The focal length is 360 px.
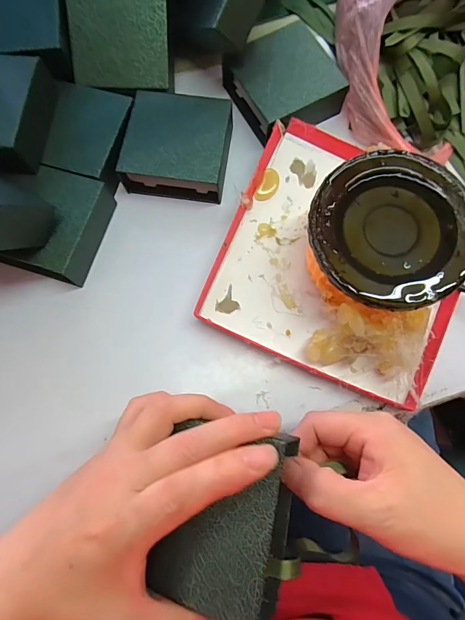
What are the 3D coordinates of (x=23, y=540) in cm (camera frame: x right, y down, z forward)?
(-10.9, 12.0, 18.8)

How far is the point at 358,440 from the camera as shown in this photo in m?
0.209

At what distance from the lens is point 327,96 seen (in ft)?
1.111

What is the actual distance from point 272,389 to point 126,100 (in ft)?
0.976

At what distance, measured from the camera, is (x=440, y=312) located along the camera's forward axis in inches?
12.26

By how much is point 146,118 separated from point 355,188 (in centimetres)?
20.4

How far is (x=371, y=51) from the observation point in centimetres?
32.4

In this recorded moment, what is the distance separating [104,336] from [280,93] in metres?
0.282

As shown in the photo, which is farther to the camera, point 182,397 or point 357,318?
point 357,318

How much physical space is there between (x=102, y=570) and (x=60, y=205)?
27.1 cm

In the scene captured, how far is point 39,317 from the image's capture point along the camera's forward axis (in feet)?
1.132

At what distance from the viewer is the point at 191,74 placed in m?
0.388

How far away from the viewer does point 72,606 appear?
0.174 meters

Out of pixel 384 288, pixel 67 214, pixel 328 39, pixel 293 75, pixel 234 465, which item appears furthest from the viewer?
pixel 328 39

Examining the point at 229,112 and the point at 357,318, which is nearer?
the point at 357,318

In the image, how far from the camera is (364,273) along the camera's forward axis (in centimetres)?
25.0

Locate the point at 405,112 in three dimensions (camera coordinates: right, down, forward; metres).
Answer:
(0.161, -0.185, 0.338)

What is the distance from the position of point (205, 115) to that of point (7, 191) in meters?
0.182

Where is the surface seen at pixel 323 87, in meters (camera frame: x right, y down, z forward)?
(0.085, -0.208, 0.338)

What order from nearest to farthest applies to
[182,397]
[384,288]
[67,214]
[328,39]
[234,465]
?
[234,465]
[182,397]
[384,288]
[67,214]
[328,39]

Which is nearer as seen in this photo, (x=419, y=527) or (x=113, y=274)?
(x=419, y=527)

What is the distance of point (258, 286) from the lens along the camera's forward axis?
0.322 metres

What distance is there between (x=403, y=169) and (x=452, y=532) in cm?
22.8
